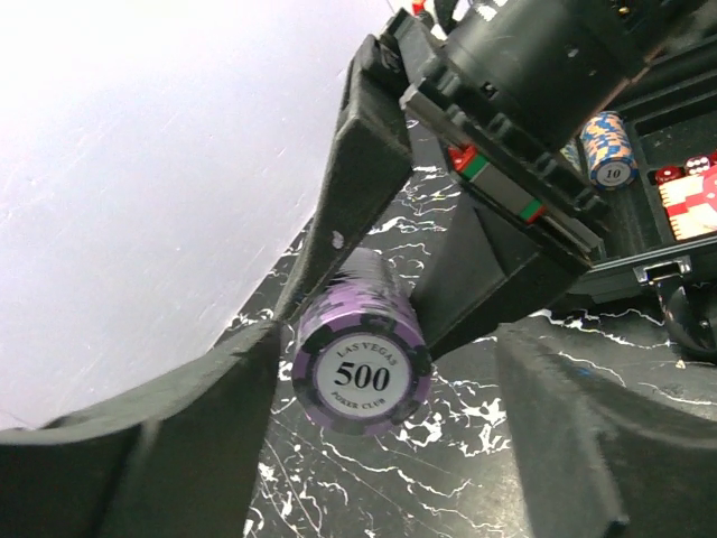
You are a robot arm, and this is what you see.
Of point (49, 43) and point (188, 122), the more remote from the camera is point (188, 122).
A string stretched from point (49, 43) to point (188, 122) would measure 0.157 m.
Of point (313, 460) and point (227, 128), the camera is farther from point (227, 128).
